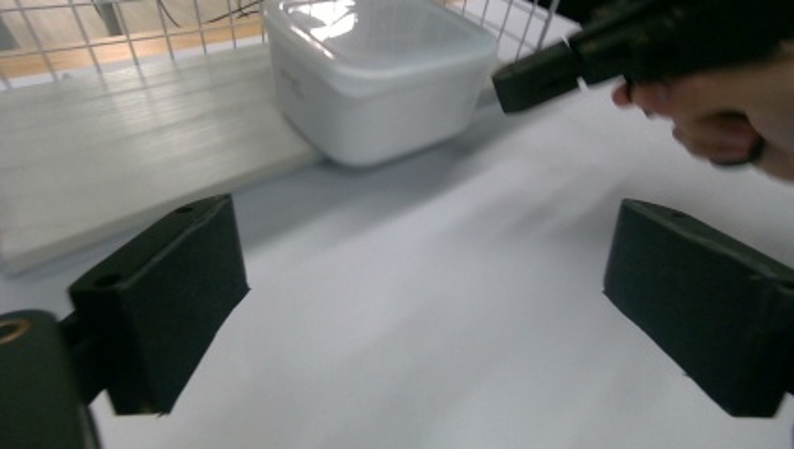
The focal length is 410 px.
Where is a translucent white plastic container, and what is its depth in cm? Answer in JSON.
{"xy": [381, 60], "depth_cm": 21.0}
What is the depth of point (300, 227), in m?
0.230
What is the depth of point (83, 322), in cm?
6.1
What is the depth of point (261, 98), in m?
0.291
